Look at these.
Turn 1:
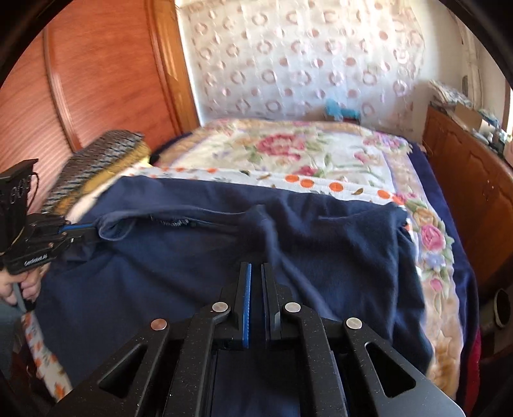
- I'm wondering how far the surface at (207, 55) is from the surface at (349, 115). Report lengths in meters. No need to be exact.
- I get 1.5 m.
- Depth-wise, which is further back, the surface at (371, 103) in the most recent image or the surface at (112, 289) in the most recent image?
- That's the surface at (371, 103) in the most recent image.
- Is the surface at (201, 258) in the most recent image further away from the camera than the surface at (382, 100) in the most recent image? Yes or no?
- No.
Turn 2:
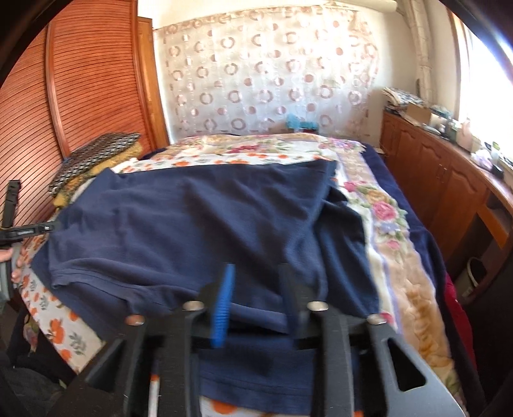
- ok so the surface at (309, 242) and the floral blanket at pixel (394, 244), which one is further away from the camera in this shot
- The floral blanket at pixel (394, 244) is deeper.
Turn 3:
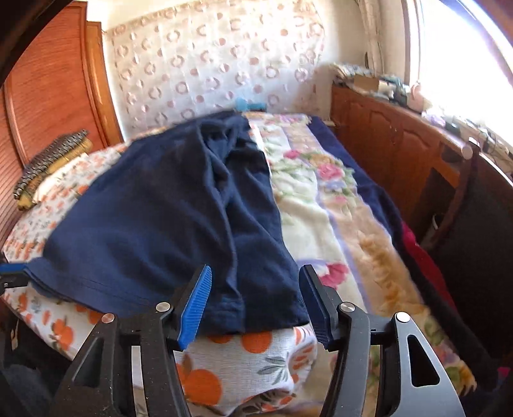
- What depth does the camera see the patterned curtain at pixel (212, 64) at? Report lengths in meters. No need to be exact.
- Close to 1.5 m.
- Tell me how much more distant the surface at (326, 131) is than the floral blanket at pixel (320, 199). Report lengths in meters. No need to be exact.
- Roughly 0.4 m farther from the camera.
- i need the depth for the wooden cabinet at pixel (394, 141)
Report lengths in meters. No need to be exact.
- It's roughly 1.0 m from the lens.
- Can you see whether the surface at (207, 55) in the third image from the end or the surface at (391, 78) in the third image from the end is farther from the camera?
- The surface at (207, 55) in the third image from the end is farther.
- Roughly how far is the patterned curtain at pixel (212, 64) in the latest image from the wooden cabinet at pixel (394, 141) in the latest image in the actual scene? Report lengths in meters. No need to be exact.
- Roughly 1.8 m.
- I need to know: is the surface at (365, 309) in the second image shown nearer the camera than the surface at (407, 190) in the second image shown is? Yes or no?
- Yes.
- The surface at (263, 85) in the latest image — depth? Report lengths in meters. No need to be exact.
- About 1.7 m from the camera.
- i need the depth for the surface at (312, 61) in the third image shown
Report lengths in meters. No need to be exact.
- 1.4 m from the camera.
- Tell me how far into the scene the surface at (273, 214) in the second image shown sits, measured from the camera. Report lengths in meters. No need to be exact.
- 0.2 m, roughly.
